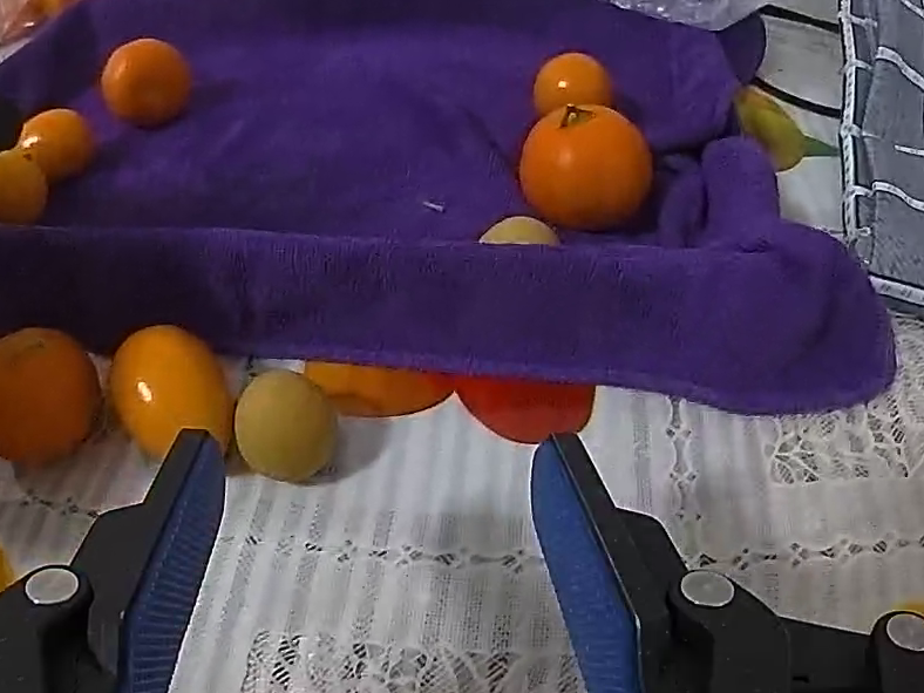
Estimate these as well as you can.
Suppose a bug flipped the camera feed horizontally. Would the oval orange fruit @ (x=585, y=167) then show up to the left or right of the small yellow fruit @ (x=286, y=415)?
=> left
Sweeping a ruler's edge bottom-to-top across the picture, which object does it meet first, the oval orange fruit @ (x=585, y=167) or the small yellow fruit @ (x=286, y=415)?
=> the small yellow fruit
